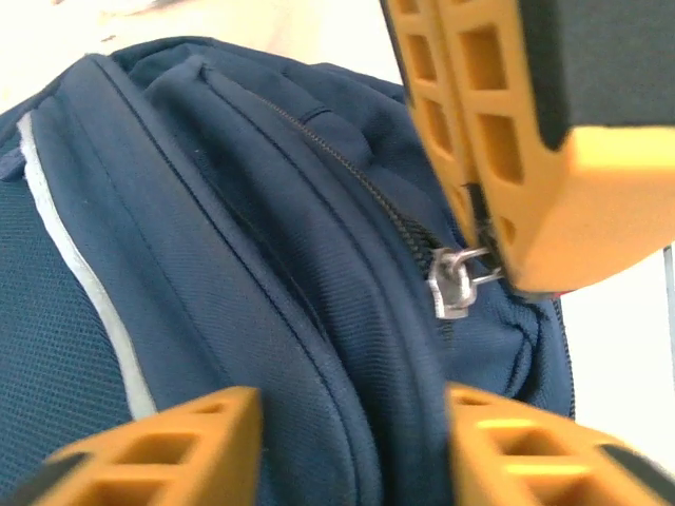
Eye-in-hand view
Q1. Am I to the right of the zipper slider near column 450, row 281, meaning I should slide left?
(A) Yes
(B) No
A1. B

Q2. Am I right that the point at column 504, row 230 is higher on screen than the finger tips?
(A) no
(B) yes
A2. B

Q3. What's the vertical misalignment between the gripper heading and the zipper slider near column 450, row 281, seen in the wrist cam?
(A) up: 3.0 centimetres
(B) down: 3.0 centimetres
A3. A

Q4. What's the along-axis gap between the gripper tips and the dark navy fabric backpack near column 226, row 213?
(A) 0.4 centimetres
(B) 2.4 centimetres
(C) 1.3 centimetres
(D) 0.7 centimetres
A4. B

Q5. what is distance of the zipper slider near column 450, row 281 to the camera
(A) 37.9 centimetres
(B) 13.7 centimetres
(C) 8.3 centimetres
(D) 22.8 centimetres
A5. C

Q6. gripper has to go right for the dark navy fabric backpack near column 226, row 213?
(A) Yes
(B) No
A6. B

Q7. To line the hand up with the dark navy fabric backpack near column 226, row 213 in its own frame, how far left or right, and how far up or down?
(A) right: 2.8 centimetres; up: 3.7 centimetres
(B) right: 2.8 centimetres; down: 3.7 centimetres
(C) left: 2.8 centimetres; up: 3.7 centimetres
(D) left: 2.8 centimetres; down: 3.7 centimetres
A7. C

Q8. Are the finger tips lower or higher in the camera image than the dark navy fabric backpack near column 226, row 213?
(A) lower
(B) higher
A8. A

